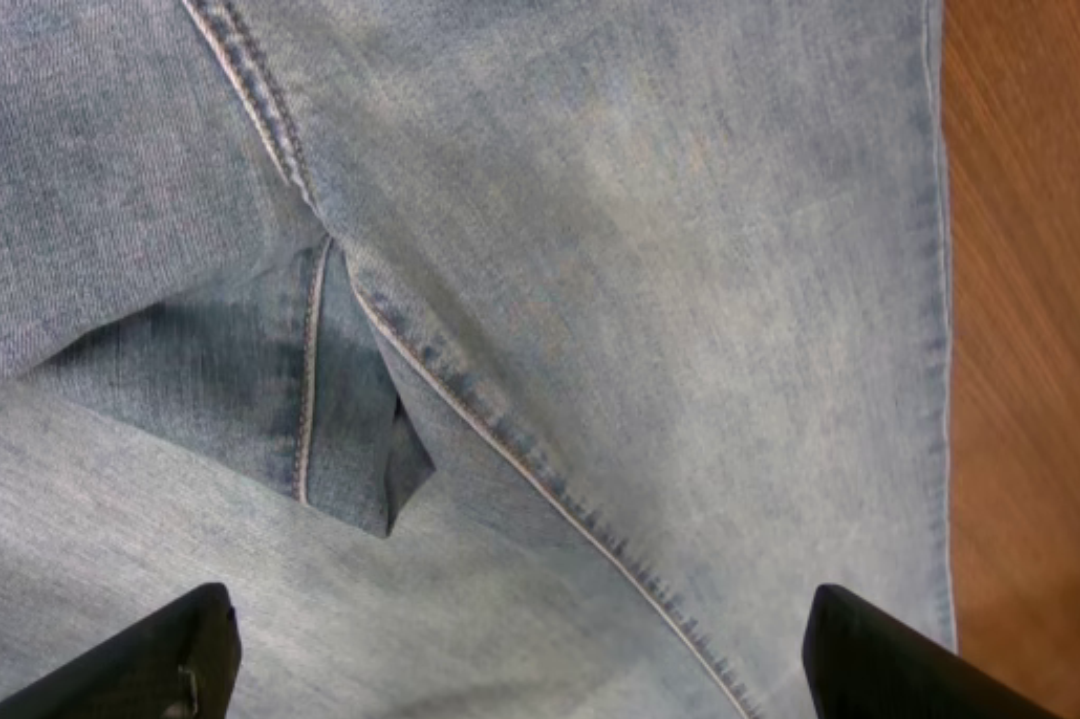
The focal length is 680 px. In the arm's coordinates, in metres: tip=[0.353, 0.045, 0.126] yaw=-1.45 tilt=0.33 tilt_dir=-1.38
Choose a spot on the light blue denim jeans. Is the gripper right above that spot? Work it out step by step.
Light blue denim jeans: at (403, 311)
Spot straight below the gripper: (383, 311)
Offset right in the picture ≈ 0.006 m
Offset up in the picture ≈ -0.001 m
Picture right, in the arm's axes = (cos(yaw), sin(yaw)) = (cos(-1.45), sin(-1.45)) = (0.121, -0.993)
Picture up, in the arm's axes = (-sin(yaw), cos(yaw)) = (0.993, 0.121)
Move = offset right × picture right + offset up × picture up = 0.006 × (0.121, -0.993) + (-0.001) × (0.993, 0.121) = (0.000, -0.006) m
Target = tip + move = (0.353, 0.045) + (0.000, -0.006) = (0.353, 0.039) m
Length of the move = √(0.000² + (-0.006)²) = 0.006 m
Lined up (within 0.02 m)? 0.006 < 0.02, so yes
